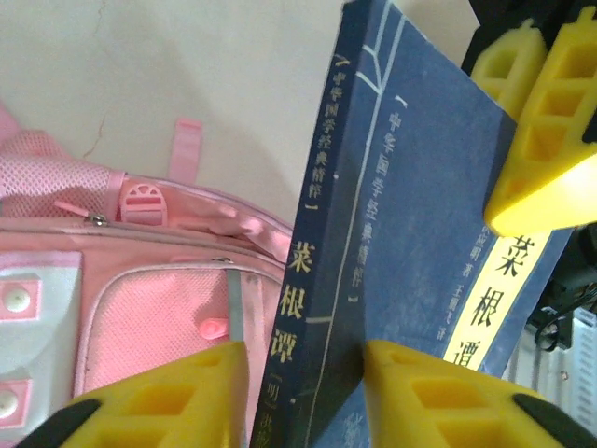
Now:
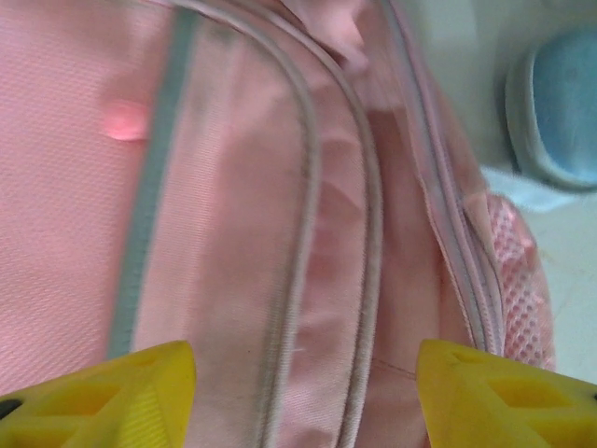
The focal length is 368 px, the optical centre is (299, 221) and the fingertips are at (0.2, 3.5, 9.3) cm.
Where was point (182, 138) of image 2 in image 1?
[248, 330]
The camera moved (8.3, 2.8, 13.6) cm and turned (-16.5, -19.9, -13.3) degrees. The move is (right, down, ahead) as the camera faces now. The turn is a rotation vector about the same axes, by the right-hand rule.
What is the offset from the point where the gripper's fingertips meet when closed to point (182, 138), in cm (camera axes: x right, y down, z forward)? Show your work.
In image 1: (248, 330)
Lens distortion: small
Without the rotation = (248, 330) rotated by (16.5, 19.9, 13.3) degrees = (366, 222)
Disparity in x = 366 - 182 = 184 px
Pixels from centre = 366 - 299 = 67 px
Depth = (focal length * move right - pixels from centre * move ahead) / disparity = (368 * 8.3 - 67 * 13.6) / 184 = (3054.4 - 911.2) / 184 = 2143.2 / 184 = 11.6 cm
Right of the camera = (x - centre x) * depth / focal length = (182 - 299) * 11.6 / 368 = -3.7 cm
Down from the camera = (y - centre y) * depth / focal length = (138 - 221) * 11.6 / 368 = -2.6 cm
Offset = (right, down, depth) - fingertips = (-3.7, -2.6, 11.6) - (0.2, 3.5, 9.3) = (-3.9, -6.1, 2.3) cm
If I closed now, would that point be between the fingertips? no
